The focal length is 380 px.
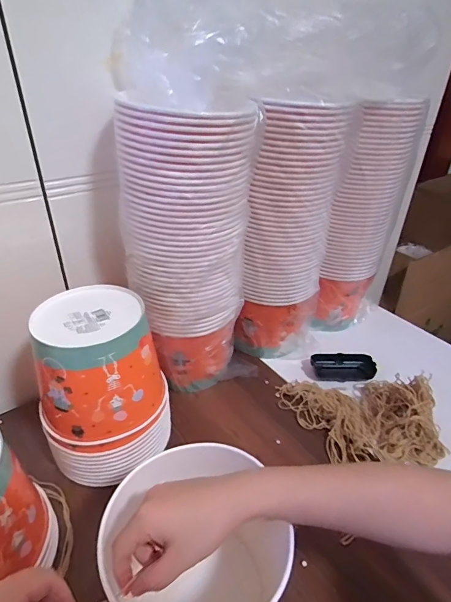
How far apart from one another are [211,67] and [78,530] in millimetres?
563

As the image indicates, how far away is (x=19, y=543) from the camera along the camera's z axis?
1.209 ft

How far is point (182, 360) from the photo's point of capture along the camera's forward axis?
0.586 meters

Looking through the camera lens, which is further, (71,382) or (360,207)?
(360,207)

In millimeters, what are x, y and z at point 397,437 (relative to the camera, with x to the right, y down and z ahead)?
(252, 199, 554)

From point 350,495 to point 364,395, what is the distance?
1.112ft

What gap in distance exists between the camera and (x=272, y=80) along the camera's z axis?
18.11 inches

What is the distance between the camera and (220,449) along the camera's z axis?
1.293ft

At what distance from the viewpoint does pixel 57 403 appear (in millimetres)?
436

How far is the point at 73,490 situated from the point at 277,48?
0.590 m

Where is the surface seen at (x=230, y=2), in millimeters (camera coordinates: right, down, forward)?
(6, -349, 445)

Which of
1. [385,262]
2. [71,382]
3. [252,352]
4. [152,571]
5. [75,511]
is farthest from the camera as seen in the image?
[385,262]

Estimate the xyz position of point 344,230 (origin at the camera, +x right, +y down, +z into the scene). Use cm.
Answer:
(20.8, -12.3, 66.2)

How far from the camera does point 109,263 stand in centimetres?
57.5

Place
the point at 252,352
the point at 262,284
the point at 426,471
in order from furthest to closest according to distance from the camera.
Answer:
the point at 252,352
the point at 262,284
the point at 426,471

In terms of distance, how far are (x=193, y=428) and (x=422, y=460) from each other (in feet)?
1.098

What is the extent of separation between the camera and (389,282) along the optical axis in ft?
4.047

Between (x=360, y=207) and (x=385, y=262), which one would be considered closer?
(x=360, y=207)

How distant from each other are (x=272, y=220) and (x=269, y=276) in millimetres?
97

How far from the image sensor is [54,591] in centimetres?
27.1

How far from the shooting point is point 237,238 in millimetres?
511

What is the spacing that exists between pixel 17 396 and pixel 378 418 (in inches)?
22.88

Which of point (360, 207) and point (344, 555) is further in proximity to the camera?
point (360, 207)
